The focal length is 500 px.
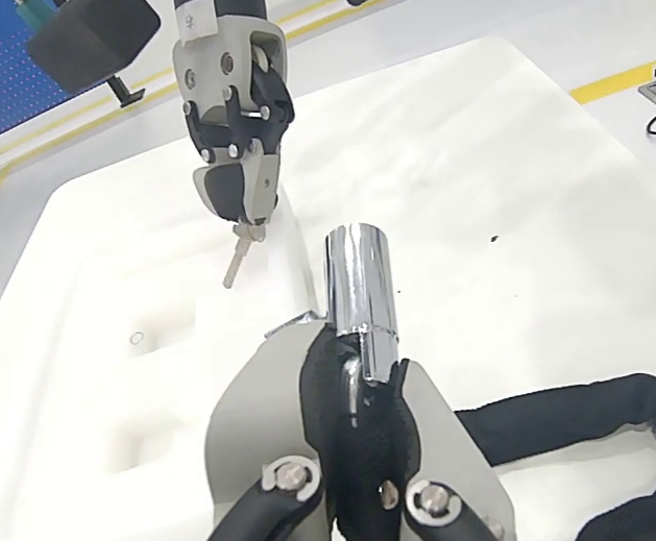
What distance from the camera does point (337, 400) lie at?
11.3 cm

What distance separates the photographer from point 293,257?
38.1 cm

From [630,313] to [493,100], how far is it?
0.997ft

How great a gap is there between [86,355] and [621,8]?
7.139ft

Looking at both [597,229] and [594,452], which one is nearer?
[594,452]

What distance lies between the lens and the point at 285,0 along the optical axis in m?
3.023

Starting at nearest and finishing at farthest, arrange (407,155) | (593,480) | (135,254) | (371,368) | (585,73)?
(371,368) → (593,480) → (135,254) → (407,155) → (585,73)

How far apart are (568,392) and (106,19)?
28.1cm

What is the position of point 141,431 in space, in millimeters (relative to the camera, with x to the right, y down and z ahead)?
(-114, 97, 299)

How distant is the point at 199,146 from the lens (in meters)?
0.363

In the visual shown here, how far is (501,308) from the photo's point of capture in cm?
31.7

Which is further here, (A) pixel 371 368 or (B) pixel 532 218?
(B) pixel 532 218

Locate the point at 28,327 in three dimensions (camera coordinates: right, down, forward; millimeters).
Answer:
(-276, 52, 473)

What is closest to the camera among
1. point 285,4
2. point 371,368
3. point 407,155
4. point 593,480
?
point 371,368

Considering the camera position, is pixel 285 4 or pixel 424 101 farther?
pixel 285 4

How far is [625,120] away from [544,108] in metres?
1.136

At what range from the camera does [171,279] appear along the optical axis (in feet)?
1.297

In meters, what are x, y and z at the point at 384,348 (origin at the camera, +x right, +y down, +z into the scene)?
(0.013, 0.018, 0.118)

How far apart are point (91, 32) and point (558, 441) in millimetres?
289

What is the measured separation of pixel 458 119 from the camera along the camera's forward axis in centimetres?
51.2

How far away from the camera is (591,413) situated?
0.226m

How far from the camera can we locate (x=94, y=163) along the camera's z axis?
2.650m

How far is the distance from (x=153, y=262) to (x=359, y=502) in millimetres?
356
